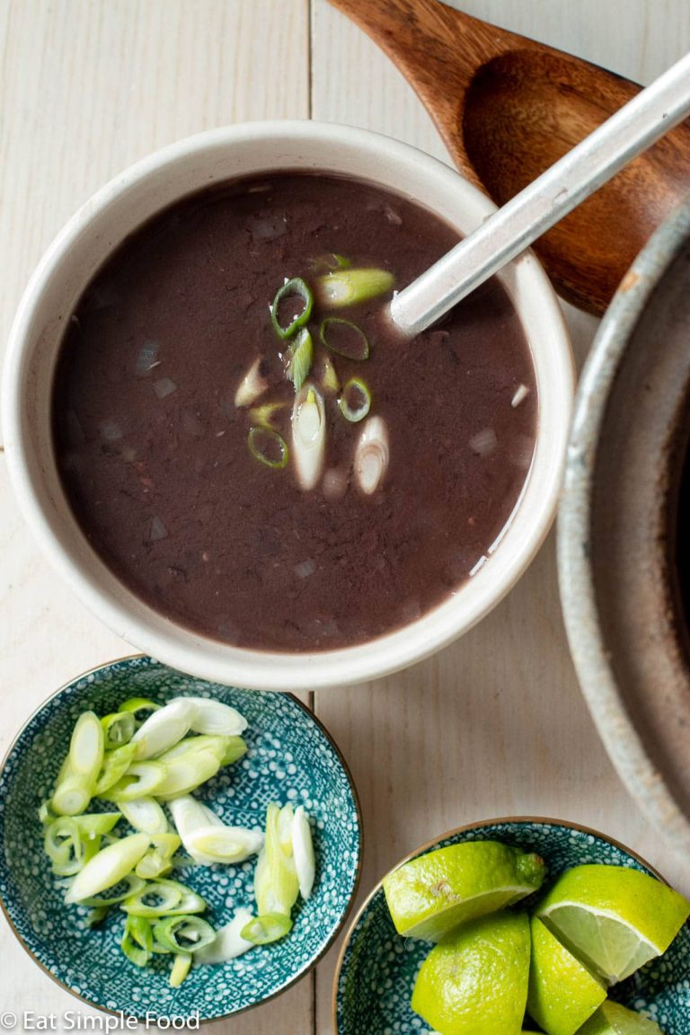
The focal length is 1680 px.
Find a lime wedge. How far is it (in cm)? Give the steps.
Location: (458, 887)
Endpoints: (388, 907), (544, 862)
Span in pixels = √((544 - 388)² + (907 - 862)²) = 162 px
True span ≈ 4.6 cm
Depth = focal length × true span / span in pixels = 1680 × 4.6 / 162 = 47.7 cm
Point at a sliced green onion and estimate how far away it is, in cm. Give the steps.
Location: (275, 871)
Endpoints: (272, 803), (277, 912)
Span in pixels = √((277 - 272)² + (912 - 803)²) = 109 px
True span ≈ 3.3 cm
Depth = focal length × true span / span in pixels = 1680 × 3.3 / 109 = 50.9 cm
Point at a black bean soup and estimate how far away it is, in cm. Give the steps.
Location: (288, 417)
Endpoints: (107, 264), (475, 566)
Span in pixels = √((475 - 107)² + (566 - 264)²) = 476 px
True span ≈ 12.7 cm
Depth = focal length × true span / span in pixels = 1680 × 12.7 / 476 = 44.8 cm
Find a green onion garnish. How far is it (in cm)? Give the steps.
Location: (308, 436)
Endpoints: (307, 490), (308, 382)
Span in pixels = √((308 - 307)² + (490 - 382)²) = 108 px
True span ≈ 2.9 cm
Depth = focal length × true span / span in pixels = 1680 × 2.9 / 108 = 45.1 cm
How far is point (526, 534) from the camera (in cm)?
43.8
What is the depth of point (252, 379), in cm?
44.7
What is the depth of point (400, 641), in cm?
44.3
